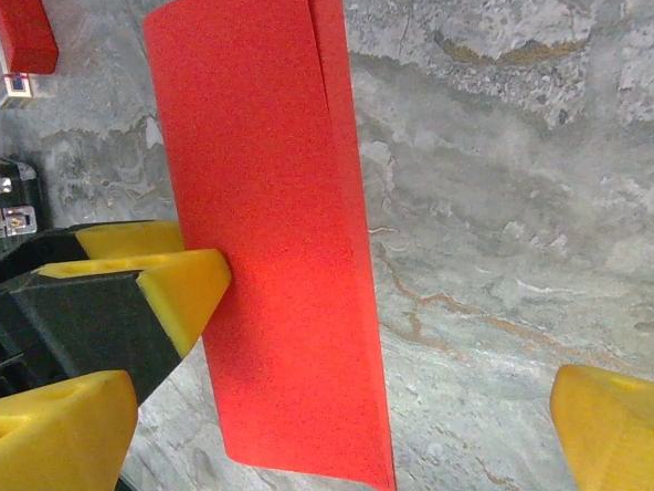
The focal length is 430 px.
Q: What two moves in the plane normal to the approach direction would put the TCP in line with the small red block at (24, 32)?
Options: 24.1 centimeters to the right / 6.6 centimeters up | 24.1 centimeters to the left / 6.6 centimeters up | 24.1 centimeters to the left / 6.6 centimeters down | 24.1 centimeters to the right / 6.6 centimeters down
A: 24.1 centimeters to the left / 6.6 centimeters up
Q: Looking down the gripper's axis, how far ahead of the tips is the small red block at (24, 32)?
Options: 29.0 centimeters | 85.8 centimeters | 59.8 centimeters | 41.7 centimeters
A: 29.0 centimeters
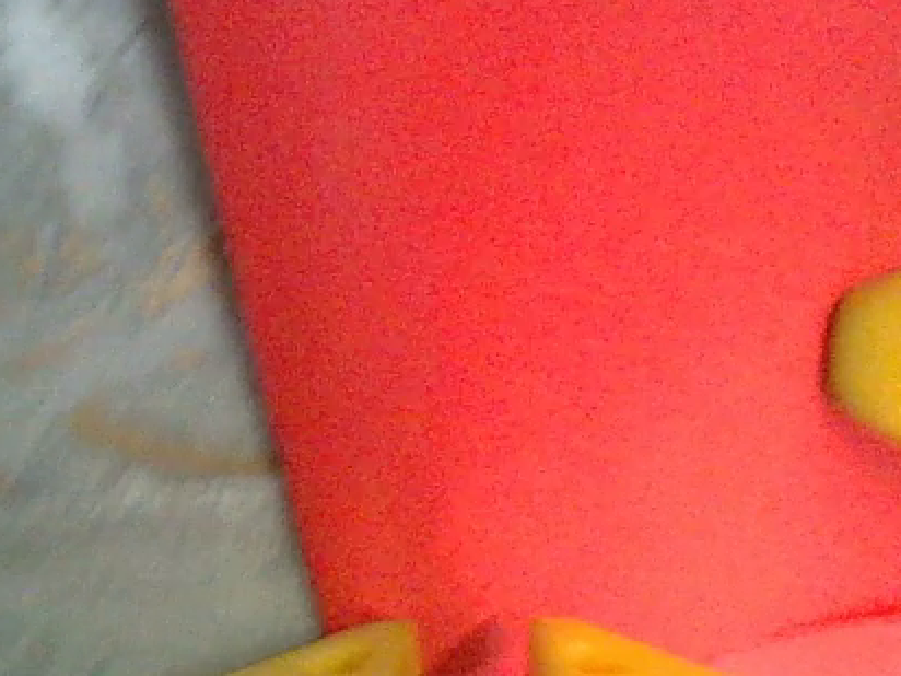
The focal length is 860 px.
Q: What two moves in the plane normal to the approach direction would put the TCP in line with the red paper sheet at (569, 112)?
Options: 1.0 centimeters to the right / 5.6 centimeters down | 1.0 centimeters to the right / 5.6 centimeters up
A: 1.0 centimeters to the right / 5.6 centimeters up
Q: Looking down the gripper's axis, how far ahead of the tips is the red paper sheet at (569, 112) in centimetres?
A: 1.8 centimeters.
